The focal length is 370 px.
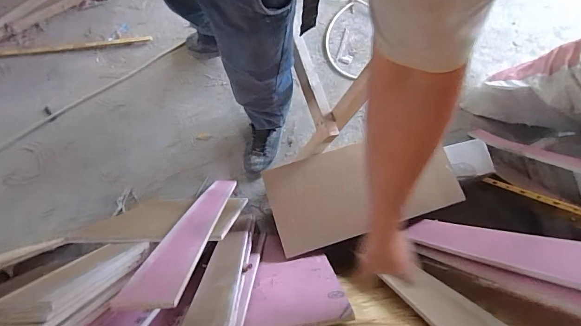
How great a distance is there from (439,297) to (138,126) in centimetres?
110.2

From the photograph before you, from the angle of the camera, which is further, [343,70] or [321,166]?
[343,70]

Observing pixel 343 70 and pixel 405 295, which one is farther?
pixel 343 70

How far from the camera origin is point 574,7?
143.0 centimetres

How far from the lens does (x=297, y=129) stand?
1261 mm

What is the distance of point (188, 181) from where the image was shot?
1224 millimetres

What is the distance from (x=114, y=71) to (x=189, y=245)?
3.313 ft

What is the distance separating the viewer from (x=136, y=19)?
1390 millimetres

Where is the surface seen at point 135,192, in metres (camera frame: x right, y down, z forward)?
(-0.508, 0.097, 1.222)

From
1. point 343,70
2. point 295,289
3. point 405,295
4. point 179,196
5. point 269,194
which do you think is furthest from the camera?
point 343,70

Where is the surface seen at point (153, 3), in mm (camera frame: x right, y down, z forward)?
(-513, -602, 1398)

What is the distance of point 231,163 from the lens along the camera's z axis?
1.23 m

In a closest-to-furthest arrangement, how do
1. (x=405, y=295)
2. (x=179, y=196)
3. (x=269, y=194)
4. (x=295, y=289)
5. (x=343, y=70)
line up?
(x=405, y=295)
(x=295, y=289)
(x=269, y=194)
(x=179, y=196)
(x=343, y=70)

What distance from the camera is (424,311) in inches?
22.43

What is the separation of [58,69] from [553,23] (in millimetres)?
1827

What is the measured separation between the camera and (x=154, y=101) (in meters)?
1.31

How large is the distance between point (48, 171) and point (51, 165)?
0.02m

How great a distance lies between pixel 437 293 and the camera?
59.2 centimetres

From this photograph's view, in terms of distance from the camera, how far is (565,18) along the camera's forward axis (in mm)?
1431

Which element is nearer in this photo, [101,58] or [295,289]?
[295,289]

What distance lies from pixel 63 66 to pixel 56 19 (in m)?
0.19

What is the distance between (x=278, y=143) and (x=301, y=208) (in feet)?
1.06

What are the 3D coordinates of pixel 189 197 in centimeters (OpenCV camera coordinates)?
(-32.5, 11.0, 120.0)
